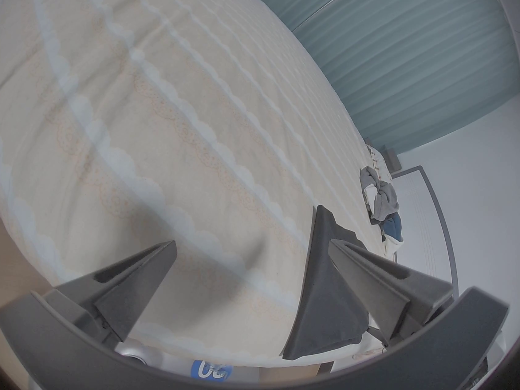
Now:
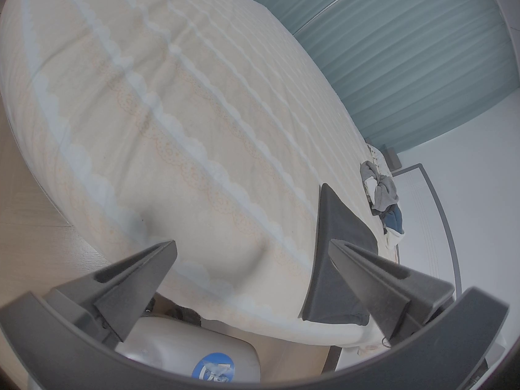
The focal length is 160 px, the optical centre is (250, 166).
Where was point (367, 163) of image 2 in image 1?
[367, 169]
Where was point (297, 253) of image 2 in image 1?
[281, 296]
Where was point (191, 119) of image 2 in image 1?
[146, 150]
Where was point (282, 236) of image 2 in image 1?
[263, 282]
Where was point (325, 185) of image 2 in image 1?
[319, 207]
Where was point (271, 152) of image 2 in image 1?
[255, 179]
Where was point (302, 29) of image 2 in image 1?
[301, 26]
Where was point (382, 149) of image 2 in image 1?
[382, 150]
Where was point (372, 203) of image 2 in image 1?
[371, 213]
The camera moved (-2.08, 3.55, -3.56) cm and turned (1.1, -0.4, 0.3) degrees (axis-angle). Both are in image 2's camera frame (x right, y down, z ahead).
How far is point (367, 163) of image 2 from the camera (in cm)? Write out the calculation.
In image 1: (367, 169)
Lens distortion: too large to triangulate
Depth ≈ 61.9 cm
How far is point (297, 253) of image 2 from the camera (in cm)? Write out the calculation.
In image 1: (281, 296)
Lens distortion: too large to triangulate
Depth ≈ 16.8 cm
